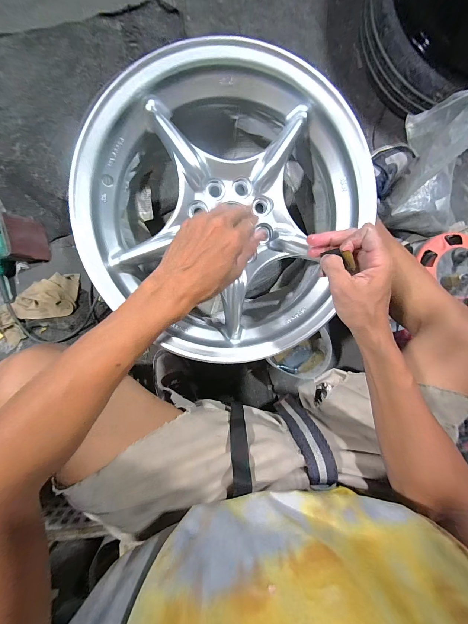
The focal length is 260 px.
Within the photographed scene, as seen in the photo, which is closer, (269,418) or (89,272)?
(89,272)

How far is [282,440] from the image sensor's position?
1.190 feet

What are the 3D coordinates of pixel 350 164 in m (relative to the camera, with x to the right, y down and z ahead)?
(0.165, -0.208, 0.367)

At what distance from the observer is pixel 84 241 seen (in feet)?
1.106

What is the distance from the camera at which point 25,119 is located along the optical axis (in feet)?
2.271

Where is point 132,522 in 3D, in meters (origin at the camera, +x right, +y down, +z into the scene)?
(-0.123, 0.253, 0.312)

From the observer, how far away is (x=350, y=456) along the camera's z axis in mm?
367

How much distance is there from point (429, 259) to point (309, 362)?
0.403m

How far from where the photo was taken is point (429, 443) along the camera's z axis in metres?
0.290

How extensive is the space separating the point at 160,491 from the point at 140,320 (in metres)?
0.215

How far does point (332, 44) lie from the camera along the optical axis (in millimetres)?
729

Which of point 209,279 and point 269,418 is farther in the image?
point 269,418

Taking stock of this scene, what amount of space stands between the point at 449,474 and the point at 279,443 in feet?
0.615

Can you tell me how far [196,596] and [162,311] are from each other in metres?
0.231

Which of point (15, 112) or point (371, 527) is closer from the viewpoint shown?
point (371, 527)

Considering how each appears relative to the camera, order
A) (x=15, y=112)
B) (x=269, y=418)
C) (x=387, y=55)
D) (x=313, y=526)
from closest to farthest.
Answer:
(x=313, y=526), (x=269, y=418), (x=387, y=55), (x=15, y=112)

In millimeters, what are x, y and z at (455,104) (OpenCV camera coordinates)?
(442, -414, 518)

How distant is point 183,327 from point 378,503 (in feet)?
1.087

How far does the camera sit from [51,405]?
0.223m

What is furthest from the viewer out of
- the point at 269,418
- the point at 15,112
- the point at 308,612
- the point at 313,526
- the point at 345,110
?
the point at 15,112

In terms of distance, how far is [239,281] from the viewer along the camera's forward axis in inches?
14.93

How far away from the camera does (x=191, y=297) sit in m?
0.269

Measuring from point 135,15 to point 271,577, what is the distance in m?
1.172
